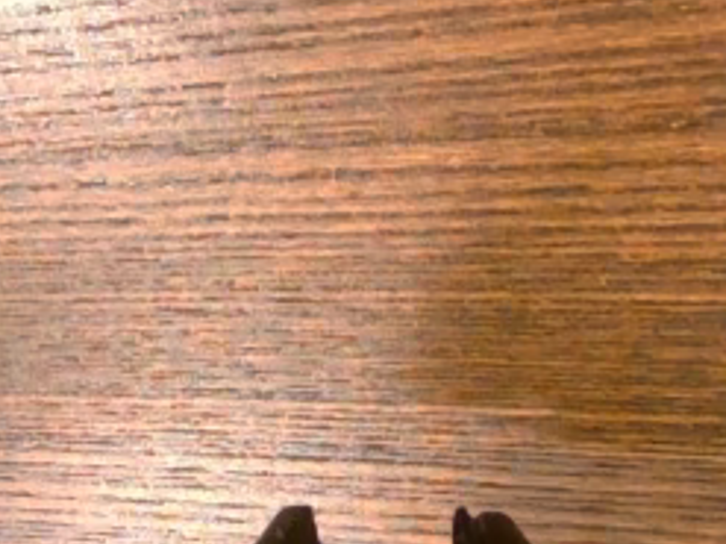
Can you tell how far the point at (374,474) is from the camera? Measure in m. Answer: Maybe 0.119 metres.
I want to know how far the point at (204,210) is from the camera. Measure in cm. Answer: Roughly 11.4 centimetres.
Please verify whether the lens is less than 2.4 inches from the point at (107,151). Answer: no
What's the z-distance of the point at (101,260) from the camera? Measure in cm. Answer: 12.0 centimetres from the camera.
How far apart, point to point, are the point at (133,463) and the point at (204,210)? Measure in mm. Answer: ~37 millimetres
